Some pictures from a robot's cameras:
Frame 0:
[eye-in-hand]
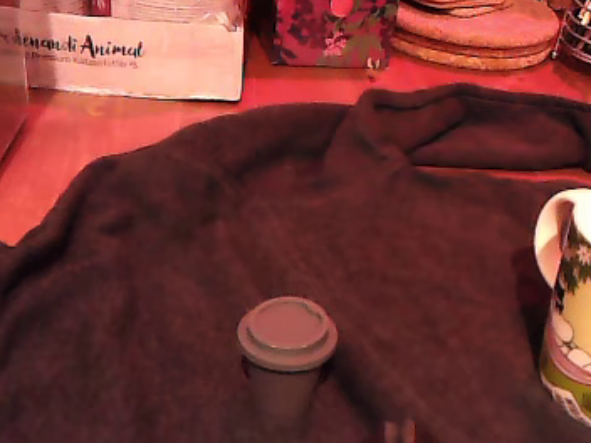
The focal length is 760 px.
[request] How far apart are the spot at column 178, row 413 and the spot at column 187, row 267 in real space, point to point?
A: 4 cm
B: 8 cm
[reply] B
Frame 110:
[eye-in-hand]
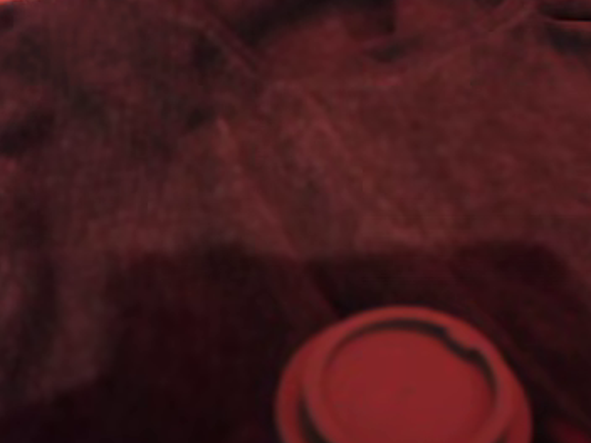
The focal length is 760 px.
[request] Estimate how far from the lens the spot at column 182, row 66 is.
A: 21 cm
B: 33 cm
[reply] A
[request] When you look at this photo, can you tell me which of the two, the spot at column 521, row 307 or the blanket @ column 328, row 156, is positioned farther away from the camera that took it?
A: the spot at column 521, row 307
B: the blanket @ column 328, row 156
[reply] B
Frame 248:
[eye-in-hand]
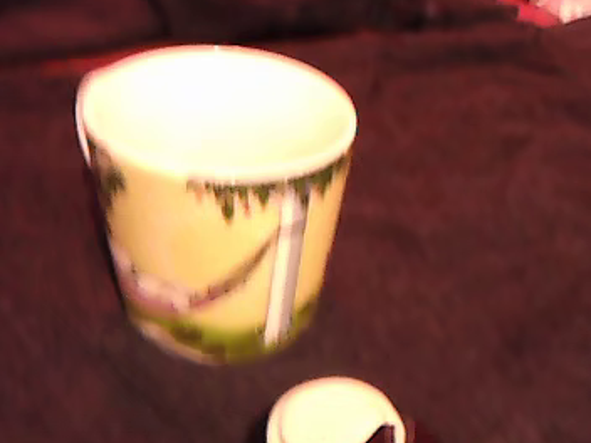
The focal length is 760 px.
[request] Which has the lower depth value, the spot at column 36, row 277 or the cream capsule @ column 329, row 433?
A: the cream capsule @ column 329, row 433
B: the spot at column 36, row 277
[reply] A
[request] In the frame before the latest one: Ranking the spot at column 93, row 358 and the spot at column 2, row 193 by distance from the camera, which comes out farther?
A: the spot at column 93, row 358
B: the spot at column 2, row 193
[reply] B
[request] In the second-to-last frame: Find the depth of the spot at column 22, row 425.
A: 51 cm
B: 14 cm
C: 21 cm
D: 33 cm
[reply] B
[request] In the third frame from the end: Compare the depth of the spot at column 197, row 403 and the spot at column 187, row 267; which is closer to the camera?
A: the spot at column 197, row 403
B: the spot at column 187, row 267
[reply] A
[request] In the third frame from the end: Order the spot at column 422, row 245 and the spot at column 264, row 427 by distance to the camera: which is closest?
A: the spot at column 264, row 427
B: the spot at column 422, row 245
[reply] A
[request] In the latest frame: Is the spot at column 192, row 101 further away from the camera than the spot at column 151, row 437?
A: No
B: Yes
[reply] B
